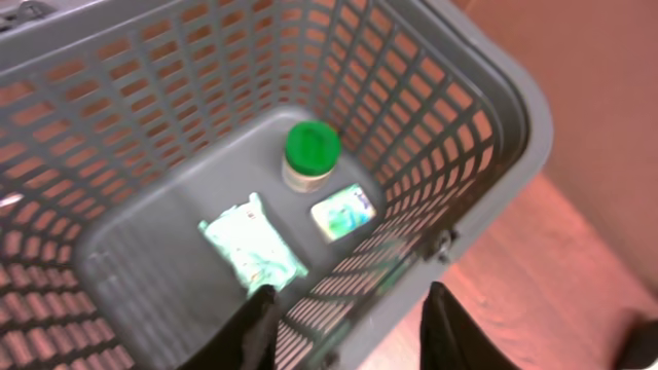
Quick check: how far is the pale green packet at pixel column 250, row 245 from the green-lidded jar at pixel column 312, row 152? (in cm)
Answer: 13.3 cm
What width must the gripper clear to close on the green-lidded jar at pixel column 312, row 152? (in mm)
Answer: 64 mm
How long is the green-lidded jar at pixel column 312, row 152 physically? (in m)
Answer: 0.093 m
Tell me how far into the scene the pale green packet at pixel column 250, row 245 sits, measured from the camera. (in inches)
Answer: 15.8 in
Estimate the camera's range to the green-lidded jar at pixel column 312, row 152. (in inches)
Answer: 15.6 in
